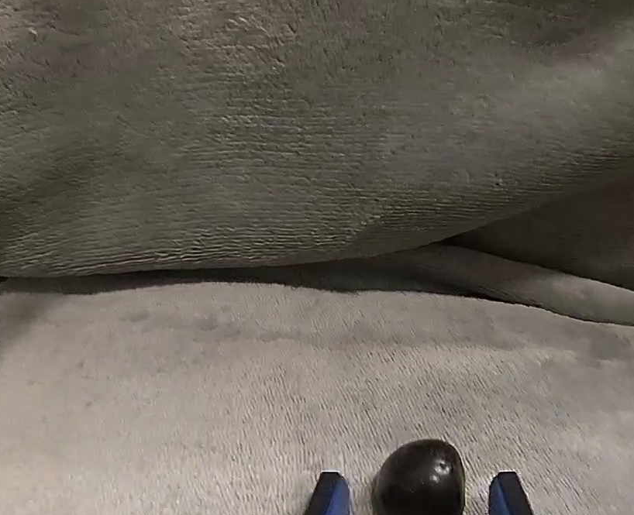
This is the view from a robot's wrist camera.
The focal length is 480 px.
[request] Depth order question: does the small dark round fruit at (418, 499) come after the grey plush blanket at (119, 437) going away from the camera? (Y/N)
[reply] N
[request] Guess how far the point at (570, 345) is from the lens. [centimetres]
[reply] 16.3 centimetres
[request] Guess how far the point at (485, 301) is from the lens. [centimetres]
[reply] 17.8 centimetres
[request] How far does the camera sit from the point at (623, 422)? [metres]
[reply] 0.136 metres
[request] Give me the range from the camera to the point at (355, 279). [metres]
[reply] 0.180 metres
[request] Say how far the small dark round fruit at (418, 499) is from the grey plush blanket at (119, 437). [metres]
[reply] 0.087 metres
